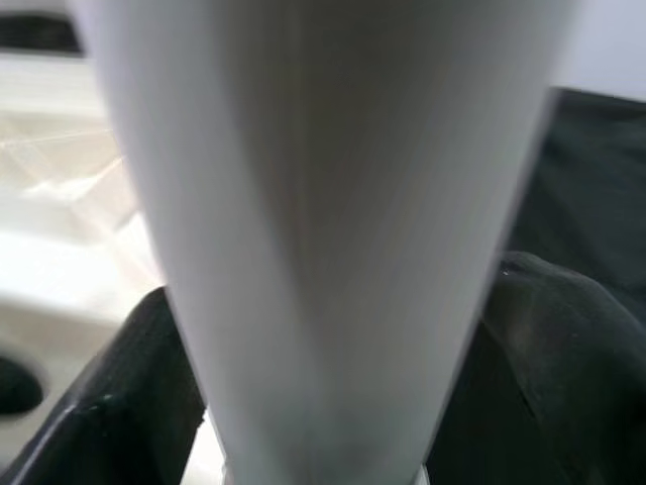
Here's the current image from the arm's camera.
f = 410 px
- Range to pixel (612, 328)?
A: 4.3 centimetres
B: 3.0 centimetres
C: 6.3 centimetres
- C
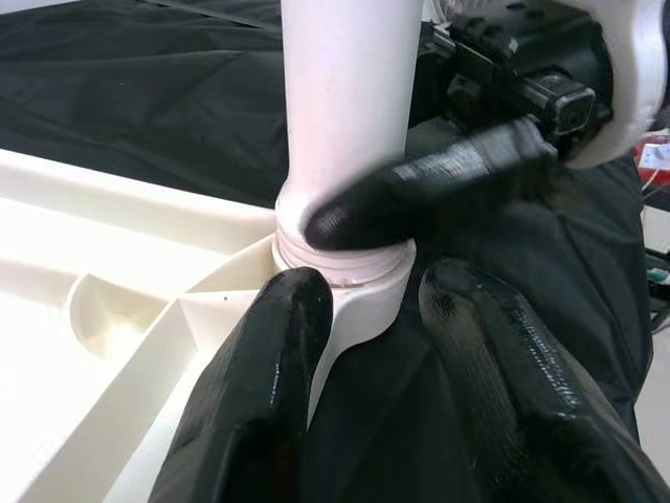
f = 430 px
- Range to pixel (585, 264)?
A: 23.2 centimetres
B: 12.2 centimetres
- A
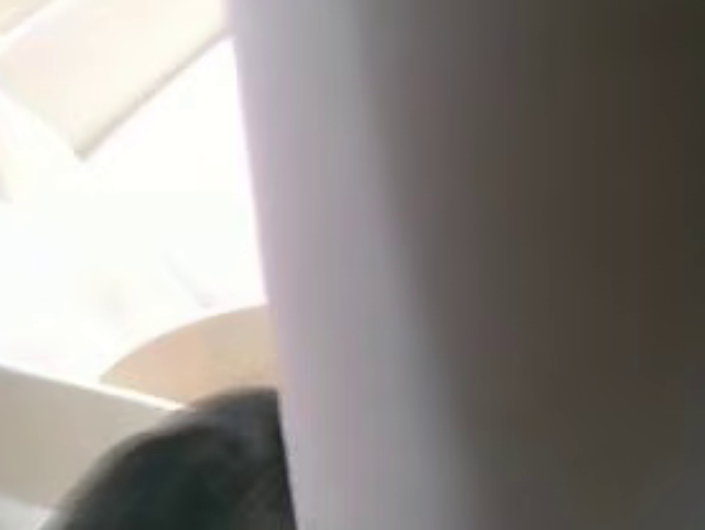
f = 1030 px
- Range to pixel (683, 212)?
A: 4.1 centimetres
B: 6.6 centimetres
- A
